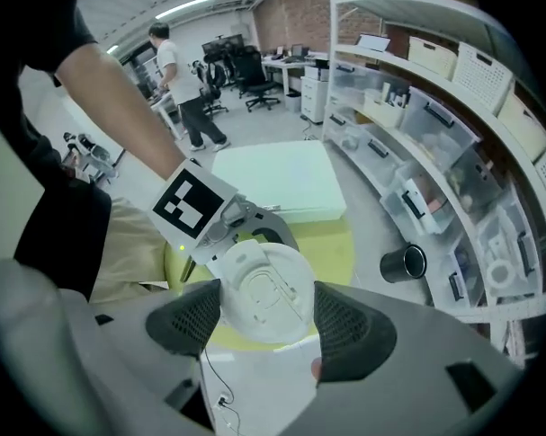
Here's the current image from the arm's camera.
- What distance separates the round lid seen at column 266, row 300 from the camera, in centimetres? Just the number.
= 9.2
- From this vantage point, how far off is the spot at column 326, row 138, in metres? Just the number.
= 1.491
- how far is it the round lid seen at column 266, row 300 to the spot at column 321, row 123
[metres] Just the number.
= 2.340
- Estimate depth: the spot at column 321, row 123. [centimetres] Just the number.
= 174.7
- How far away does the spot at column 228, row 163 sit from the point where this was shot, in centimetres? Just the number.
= 36.1
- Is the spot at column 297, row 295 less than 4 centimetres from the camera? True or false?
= false
